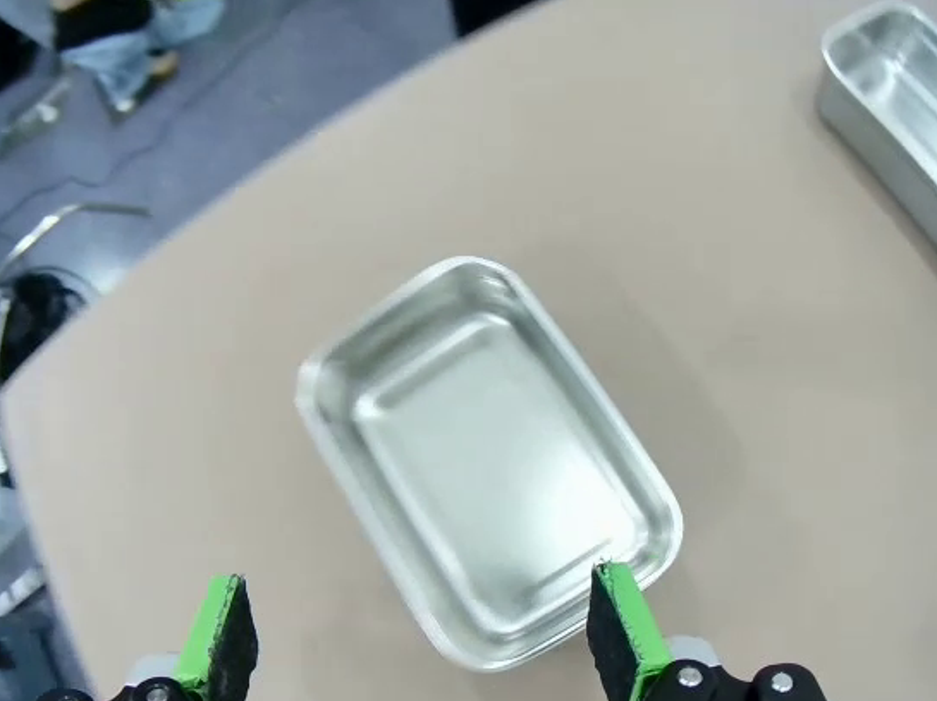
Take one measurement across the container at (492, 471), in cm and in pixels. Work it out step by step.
Real size: about 13.8 cm
Edges: (372, 537), (599, 386)
Apparent size = sqrt((599 - 372)^2 + (537 - 386)^2) = 273 px
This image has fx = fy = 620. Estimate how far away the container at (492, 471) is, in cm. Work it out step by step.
Distance from the camera = focal length * real size / apparent size = 620 * 13.8 / 273 = 31.3 cm
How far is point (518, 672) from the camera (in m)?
0.325
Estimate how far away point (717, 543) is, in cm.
31.3
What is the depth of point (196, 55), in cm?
167.7
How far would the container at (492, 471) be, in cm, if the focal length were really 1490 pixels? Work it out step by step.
Distance from the camera = focal length * real size / apparent size = 1490 * 13.8 / 273 = 75.3 cm
